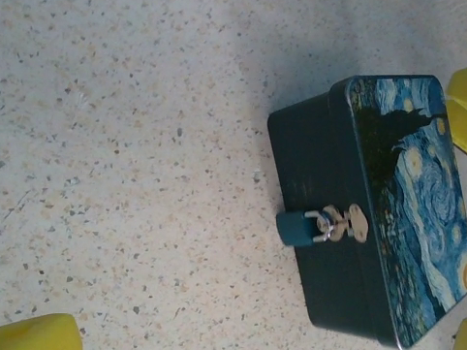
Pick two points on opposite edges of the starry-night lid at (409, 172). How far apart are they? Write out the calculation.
Real size ≈ 16.9 cm
Opposite edges: (391, 77), (439, 318)
Apparent size = √((439 − 391)² + (318 − 77)²) = 246 px
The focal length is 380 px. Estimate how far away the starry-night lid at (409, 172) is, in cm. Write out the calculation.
Distance = focal length × real size / apparent size = 380 × 16.9 / 246 = 26.1 cm
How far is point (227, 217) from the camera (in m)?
0.247
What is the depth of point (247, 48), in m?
0.272
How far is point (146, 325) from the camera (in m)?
0.205
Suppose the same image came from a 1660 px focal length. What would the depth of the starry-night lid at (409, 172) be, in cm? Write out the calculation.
Distance = focal length × real size / apparent size = 1660 × 16.9 / 246 = 114.0 cm
